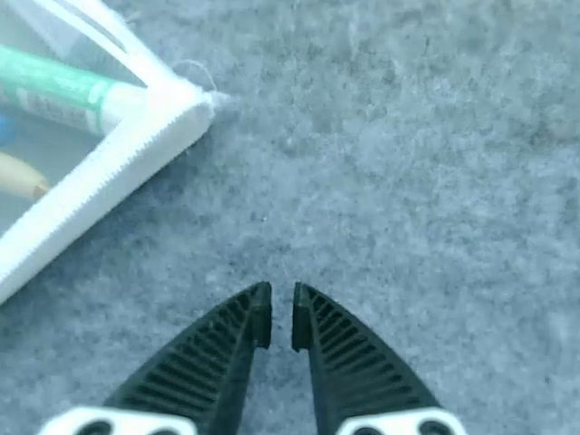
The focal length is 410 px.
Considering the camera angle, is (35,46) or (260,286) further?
(35,46)

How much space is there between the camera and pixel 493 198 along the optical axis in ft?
0.441

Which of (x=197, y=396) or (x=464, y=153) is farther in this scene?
(x=464, y=153)

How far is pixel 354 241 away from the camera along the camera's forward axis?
0.135m

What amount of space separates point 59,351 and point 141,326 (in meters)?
0.030

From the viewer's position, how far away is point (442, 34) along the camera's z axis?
0.469 feet

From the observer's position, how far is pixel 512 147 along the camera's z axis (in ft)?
0.447

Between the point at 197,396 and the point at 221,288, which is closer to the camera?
the point at 197,396

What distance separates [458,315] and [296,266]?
0.053 m

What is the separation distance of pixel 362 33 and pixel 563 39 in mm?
69

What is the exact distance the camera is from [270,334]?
0.398 feet

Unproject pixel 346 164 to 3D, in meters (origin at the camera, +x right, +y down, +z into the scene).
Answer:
(0.016, -0.018, 0.139)

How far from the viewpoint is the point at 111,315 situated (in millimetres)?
138

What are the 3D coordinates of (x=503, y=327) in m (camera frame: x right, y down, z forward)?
(0.063, 0.034, 0.128)

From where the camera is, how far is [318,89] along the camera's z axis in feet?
0.471

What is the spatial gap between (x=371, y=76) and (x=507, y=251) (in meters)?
0.074

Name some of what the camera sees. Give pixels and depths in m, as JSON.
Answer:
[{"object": "pouch", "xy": [110, 173], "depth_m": 0.123}]

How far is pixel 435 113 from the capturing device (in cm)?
13.9
